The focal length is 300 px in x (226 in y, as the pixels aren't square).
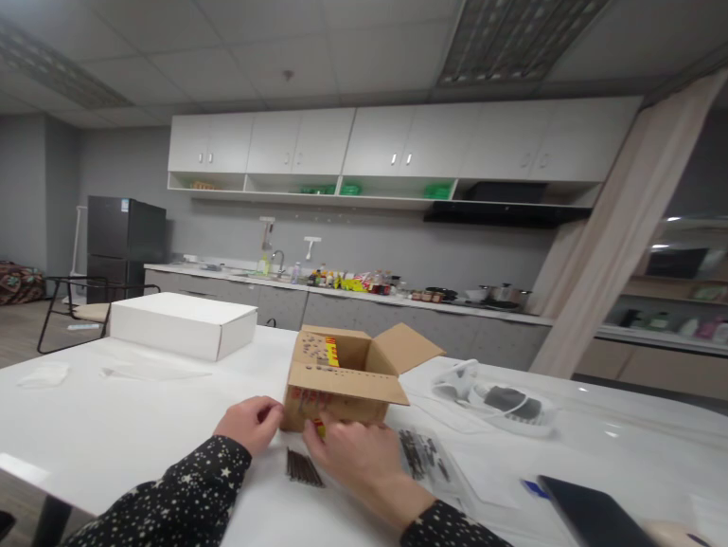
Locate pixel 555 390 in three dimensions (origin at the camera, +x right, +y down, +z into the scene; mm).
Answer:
(456, 395, 876)

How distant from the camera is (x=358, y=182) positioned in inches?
105.96

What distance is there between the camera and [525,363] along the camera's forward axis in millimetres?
2538

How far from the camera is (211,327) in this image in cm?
61.3

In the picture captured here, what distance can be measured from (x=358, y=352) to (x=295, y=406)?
24.8 cm

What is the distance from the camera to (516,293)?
9.399 ft

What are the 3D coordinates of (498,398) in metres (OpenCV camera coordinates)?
(0.252, 0.327, 0.650)

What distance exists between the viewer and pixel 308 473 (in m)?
0.342

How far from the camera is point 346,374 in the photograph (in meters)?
0.401

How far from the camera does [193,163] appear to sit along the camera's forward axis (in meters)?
2.582

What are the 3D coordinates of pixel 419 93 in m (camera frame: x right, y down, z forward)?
(0.301, -1.545, 2.372)

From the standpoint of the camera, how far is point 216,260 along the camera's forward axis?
9.583 ft

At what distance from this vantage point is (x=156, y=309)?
0.642 m
